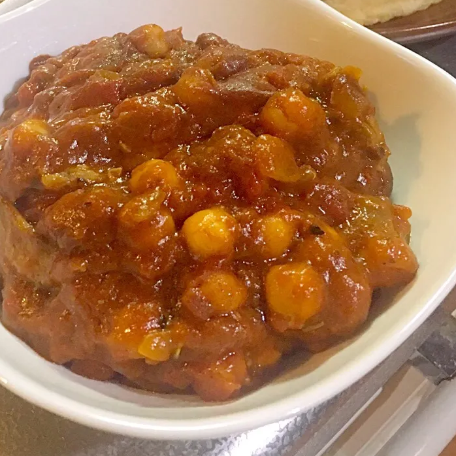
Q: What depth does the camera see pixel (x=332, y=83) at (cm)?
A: 26.2cm.
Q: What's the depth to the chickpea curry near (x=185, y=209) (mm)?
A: 235mm.
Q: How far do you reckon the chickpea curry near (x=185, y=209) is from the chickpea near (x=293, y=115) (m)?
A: 0.035m.
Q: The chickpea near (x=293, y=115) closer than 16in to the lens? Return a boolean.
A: True
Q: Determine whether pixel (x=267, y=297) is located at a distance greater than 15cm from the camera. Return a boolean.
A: True
